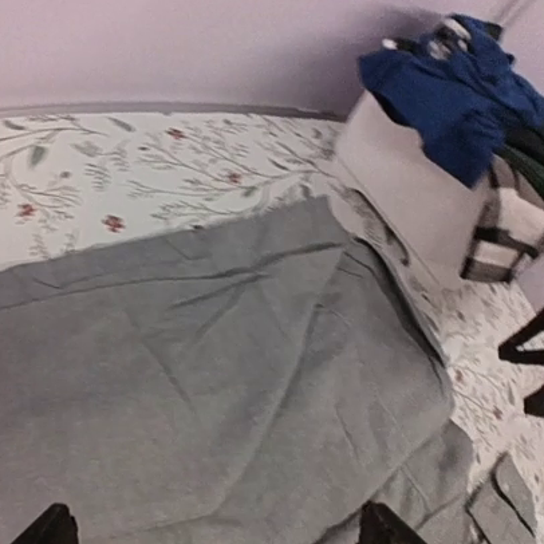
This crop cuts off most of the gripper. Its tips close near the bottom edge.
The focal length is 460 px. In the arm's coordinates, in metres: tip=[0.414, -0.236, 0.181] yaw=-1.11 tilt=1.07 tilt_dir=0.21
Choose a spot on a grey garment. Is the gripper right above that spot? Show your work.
Grey garment: at (215, 389)
Going straight down, the gripper lands at: (93, 540)
Offset right in the image ≈ 0.078 m
Offset up in the image ≈ 0.110 m
Image right, in the arm's axes = (cos(yaw), sin(yaw)) = (cos(-1.11), sin(-1.11)) = (0.445, -0.896)
Image up, in the arm's axes = (-sin(yaw), cos(yaw)) = (0.896, 0.445)
Move = offset right × image right + offset up × image up = 0.078 × (0.445, -0.896) + 0.110 × (0.896, 0.445) = (0.133, -0.021) m
Target = tip + move = (0.414, -0.236) + (0.133, -0.021) = (0.547, -0.257) m
Distance to move = √(0.133² + (-0.021)²) = 0.135 m
Lined up (within 0.02 m)? 0.135 ≥ 0.02, so no
